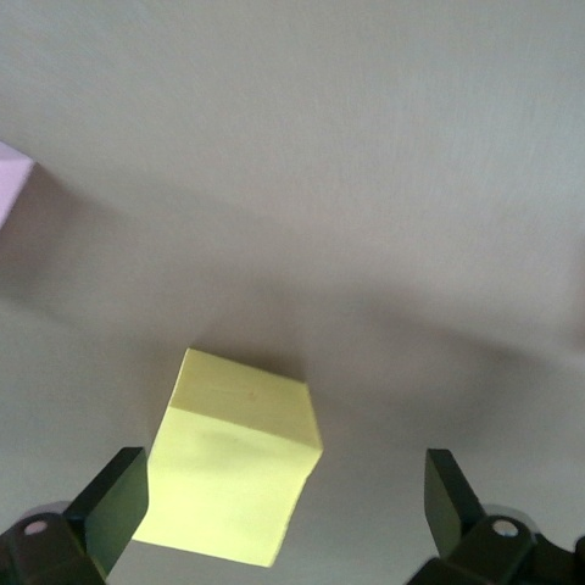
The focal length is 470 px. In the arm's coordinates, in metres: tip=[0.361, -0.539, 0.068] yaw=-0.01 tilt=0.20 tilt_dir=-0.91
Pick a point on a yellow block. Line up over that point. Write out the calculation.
Yellow block: at (237, 447)
Spot straight below the gripper: (283, 453)
Offset right in the picture ≈ -0.017 m
Offset up in the picture ≈ 0.004 m
Picture right, in the arm's axes = (cos(yaw), sin(yaw)) = (cos(-0.01), sin(-0.01)) = (1.000, -0.010)
Picture up, in the arm's axes = (-sin(yaw), cos(yaw)) = (0.010, 1.000)
Move = offset right × picture right + offset up × picture up = -0.017 × (1.000, -0.010) + 0.004 × (0.010, 1.000) = (-0.017, 0.004) m
Goal = tip + move = (0.361, -0.539) + (-0.017, 0.004) = (0.344, -0.535) m
Length of the move = √((-0.017)² + 0.004²) = 0.017 m
Lined up to begin with (within 0.02 m)? 0.017 < 0.02, so yes
